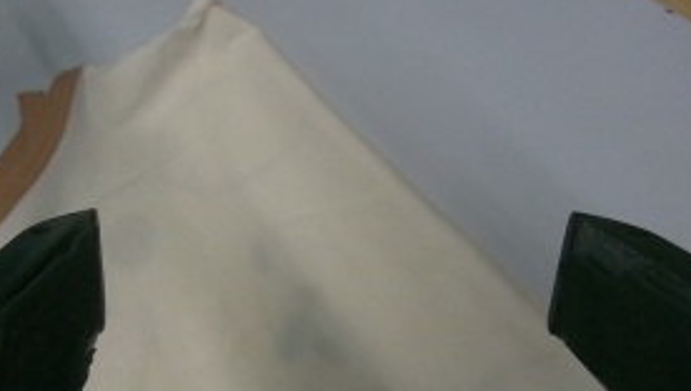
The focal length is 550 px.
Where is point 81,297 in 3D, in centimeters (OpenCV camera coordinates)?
(-4.1, 1.6, 8.0)

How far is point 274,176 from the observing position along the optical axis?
0.212 metres

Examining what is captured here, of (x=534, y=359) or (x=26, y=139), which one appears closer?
(x=534, y=359)

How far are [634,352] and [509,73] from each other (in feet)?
0.576

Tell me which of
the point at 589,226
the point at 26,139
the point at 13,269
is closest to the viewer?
the point at 13,269

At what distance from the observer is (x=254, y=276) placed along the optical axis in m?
0.190

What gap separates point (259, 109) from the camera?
0.230m

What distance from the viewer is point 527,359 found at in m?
0.177

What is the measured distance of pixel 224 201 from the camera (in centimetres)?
20.6

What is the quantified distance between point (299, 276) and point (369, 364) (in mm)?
38

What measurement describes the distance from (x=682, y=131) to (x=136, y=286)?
0.211 m

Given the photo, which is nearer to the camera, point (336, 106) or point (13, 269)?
point (13, 269)

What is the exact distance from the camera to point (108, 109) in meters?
0.230

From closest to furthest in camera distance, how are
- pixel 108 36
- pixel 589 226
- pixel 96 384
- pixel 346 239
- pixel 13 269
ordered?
pixel 13 269
pixel 589 226
pixel 96 384
pixel 346 239
pixel 108 36

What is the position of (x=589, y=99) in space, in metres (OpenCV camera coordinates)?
(0.096, -0.038, 0.231)

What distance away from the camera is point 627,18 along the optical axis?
0.834 ft

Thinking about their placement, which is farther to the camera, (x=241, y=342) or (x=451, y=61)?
(x=451, y=61)

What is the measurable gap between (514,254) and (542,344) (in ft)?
0.104

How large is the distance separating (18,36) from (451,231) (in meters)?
0.229

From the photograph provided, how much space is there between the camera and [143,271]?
0.190m

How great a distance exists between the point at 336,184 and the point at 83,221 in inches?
5.16

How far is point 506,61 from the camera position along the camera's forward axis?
242 mm

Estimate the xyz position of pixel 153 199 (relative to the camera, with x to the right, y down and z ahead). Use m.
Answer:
(-0.075, 0.001, 0.206)
